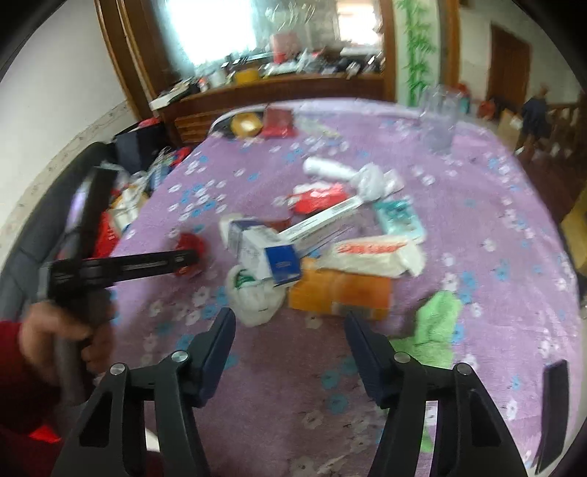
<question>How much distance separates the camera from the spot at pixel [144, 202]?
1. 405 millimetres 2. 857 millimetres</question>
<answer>2</answer>
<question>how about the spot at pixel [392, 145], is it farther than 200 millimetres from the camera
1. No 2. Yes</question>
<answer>2</answer>
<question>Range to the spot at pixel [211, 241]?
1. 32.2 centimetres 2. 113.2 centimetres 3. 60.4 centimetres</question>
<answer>1</answer>
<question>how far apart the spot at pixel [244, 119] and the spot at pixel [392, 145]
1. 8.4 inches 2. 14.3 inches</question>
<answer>2</answer>
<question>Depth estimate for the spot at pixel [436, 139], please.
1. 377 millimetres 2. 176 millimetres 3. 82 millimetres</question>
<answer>1</answer>
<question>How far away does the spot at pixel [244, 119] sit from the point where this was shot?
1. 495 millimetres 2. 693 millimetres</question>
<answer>1</answer>
